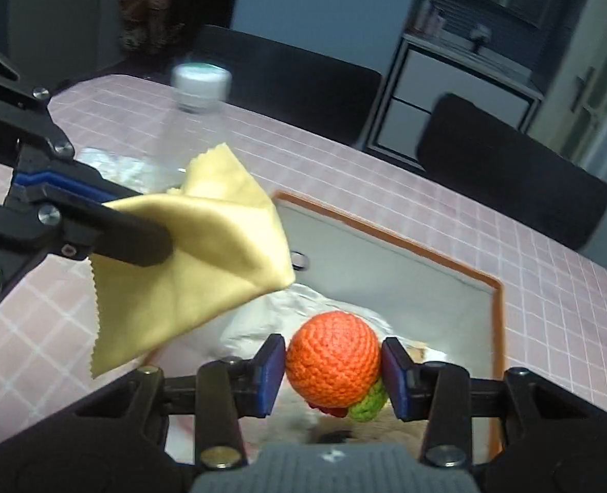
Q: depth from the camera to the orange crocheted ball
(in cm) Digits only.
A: 14.8
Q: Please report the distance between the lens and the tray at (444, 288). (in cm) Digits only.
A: 31.8
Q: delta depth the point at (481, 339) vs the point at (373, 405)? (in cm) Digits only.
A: 12.6
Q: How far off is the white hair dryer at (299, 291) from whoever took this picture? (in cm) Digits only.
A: Not in view.
